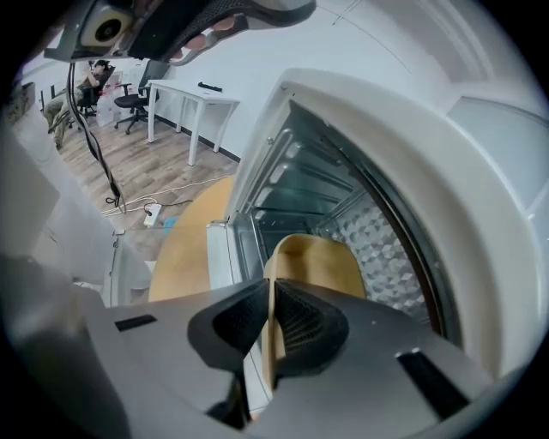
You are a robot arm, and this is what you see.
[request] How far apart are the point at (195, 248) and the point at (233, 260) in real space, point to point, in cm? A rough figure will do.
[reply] 7 cm
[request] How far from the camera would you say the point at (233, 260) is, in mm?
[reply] 206 mm
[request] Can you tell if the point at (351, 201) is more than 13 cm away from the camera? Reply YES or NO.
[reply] YES
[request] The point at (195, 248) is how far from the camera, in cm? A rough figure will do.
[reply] 20 cm
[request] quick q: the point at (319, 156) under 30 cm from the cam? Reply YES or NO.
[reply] YES
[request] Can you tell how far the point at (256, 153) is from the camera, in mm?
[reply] 129 mm
